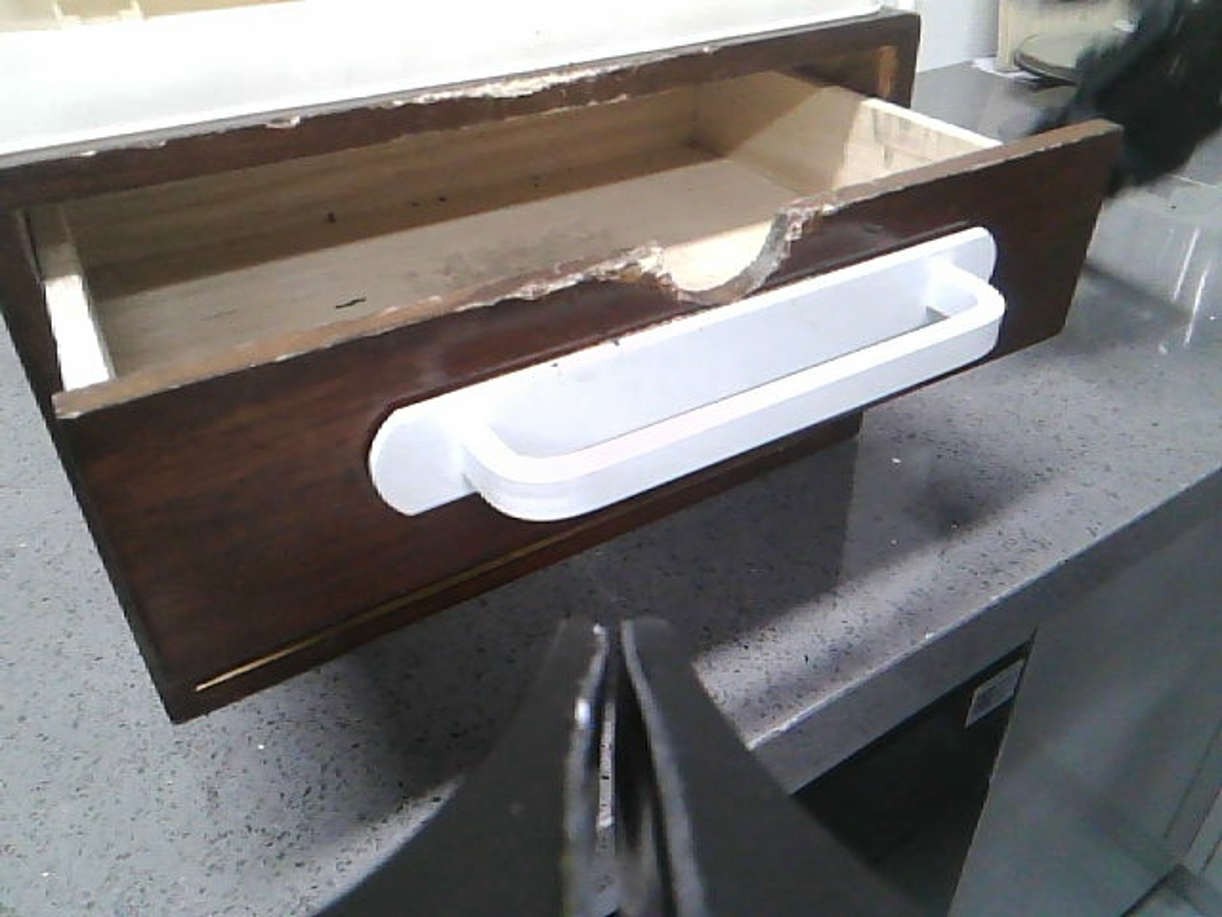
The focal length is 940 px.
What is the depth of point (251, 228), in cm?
42.1
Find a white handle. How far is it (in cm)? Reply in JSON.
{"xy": [816, 348], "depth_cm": 27.8}
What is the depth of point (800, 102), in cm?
44.0
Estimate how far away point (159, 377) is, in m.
0.192
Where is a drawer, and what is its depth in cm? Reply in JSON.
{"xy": [226, 314], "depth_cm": 36.2}
